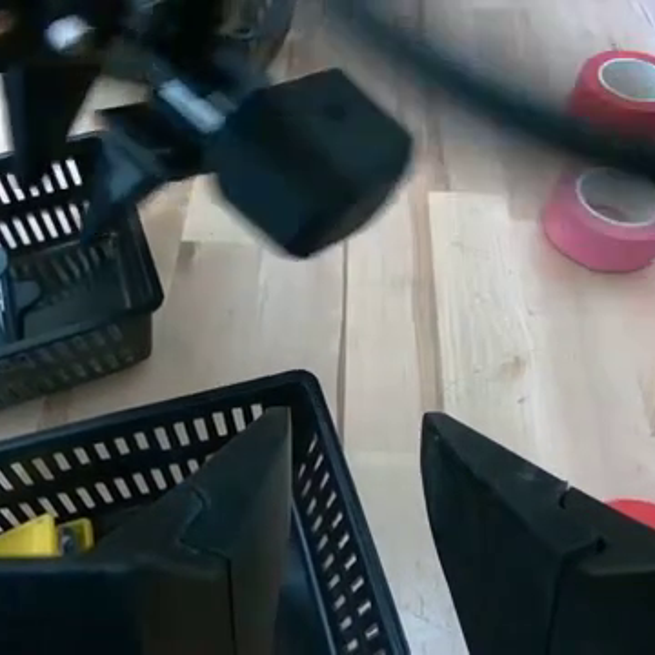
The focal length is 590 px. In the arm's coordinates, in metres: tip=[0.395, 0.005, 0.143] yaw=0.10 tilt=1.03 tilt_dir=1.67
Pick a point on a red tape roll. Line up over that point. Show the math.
Red tape roll: pixel (632, 90)
Going straight down, the gripper lands at: (336, 599)
Gap right in the image ≈ 0.188 m
Gap up in the image ≈ 0.281 m
Image right, in the arm's axes = (cos(yaw), sin(yaw)) = (cos(0.10), sin(0.10)) = (0.995, 0.100)
Image up, in the arm's axes = (-sin(yaw), cos(yaw)) = (-0.100, 0.995)
Move = gap right × image right + gap up × image up = 0.188 × (0.995, 0.100) + 0.281 × (-0.100, 0.995) = (0.159, 0.298) m
Target = tip + move = (0.395, 0.005) + (0.159, 0.298) = (0.554, 0.303) m
Length of the move = √(0.159² + 0.298²) = 0.338 m
Already lined up (within 0.02 m)? 0.338 ≥ 0.02, so no
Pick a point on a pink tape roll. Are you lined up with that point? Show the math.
Pink tape roll: pixel (612, 219)
Going straight down, the gripper lands at: (336, 599)
Gap right in the image ≈ 0.144 m
Gap up in the image ≈ 0.174 m
Image right, in the arm's axes = (cos(yaw), sin(yaw)) = (cos(0.10), sin(0.10)) = (0.995, 0.100)
Image up, in the arm's axes = (-sin(yaw), cos(yaw)) = (-0.100, 0.995)
Move = gap right × image right + gap up × image up = 0.144 × (0.995, 0.100) + 0.174 × (-0.100, 0.995) = (0.126, 0.188) m
Target = tip + move = (0.395, 0.005) + (0.126, 0.188) = (0.521, 0.193) m
Length of the move = √(0.126² + 0.188²) = 0.226 m
Lined up (within 0.02 m)? 0.226 ≥ 0.02, so no
